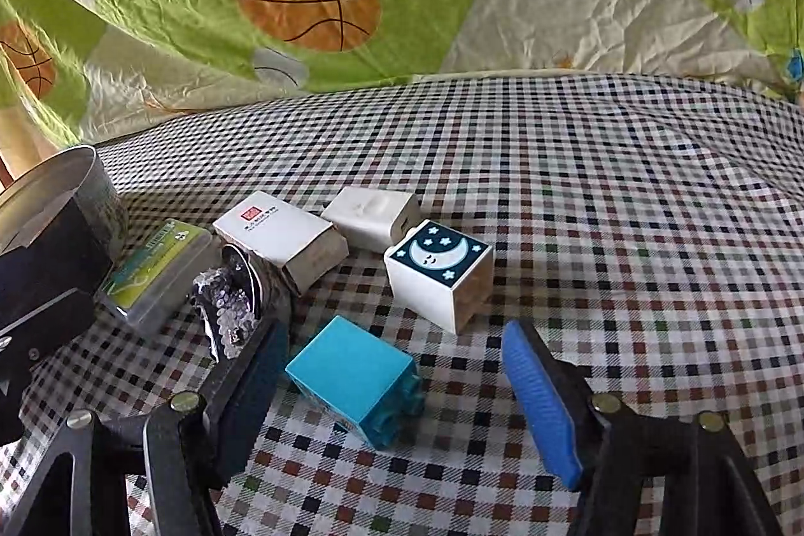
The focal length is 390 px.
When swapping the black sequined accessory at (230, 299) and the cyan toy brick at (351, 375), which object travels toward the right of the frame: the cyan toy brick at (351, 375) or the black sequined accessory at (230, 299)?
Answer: The black sequined accessory.
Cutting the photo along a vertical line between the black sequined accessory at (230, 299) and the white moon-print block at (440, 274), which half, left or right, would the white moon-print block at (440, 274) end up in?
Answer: Right.
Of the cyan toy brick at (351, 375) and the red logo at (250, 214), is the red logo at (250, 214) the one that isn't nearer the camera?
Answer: Yes.
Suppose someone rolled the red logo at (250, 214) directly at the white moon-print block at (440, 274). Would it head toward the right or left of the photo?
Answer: Right.
